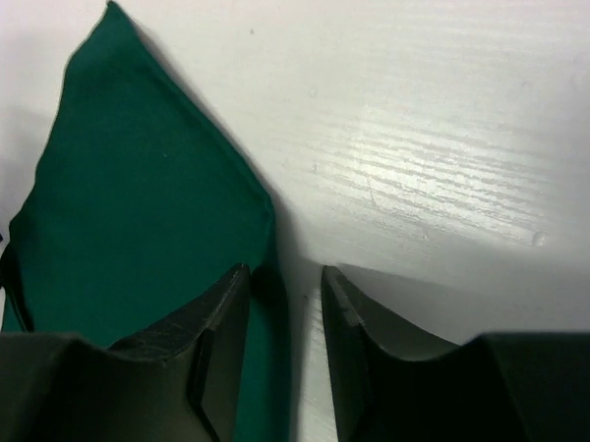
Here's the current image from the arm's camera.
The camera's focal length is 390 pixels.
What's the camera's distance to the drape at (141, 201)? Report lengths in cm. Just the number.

20.6

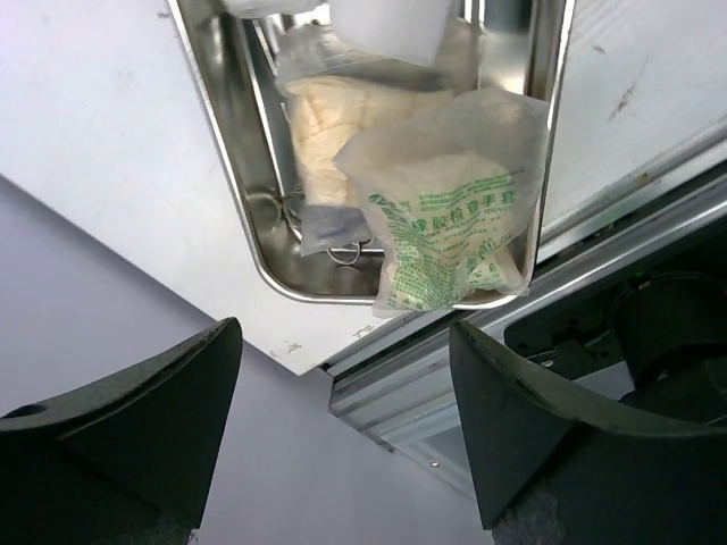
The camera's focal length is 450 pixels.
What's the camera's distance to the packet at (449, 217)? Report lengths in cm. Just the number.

19.7

